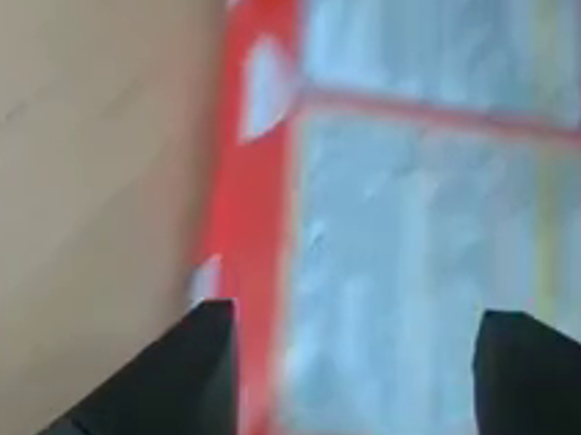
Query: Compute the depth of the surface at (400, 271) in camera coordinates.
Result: 5.7 inches
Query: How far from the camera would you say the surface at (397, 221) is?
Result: 5.8 inches
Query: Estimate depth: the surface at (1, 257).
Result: 5.7 inches
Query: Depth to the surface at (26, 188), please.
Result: 5.9 inches
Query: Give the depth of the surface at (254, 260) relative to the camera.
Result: 5.5 inches
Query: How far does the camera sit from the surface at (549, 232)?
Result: 6.1 inches
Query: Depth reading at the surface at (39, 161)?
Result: 5.9 inches
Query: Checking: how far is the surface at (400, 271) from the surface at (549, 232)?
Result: 1.1 inches
